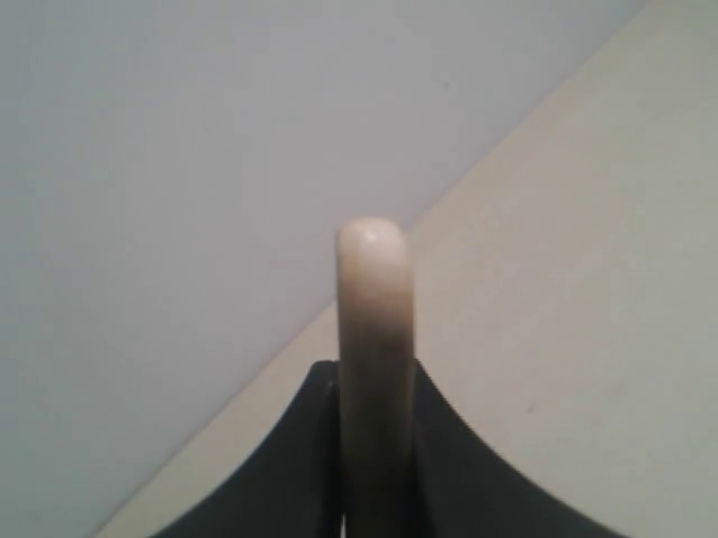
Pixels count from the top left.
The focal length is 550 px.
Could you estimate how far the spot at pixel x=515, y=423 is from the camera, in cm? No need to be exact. around 30 centimeters
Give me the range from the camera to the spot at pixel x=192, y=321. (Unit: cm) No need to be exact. around 41 centimeters
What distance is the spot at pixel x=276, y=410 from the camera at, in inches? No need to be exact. around 16 inches
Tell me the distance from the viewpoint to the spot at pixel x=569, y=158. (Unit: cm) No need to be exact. around 45 centimeters
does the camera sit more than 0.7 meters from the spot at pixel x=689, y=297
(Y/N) N
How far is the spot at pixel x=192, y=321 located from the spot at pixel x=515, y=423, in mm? around 241 millimeters
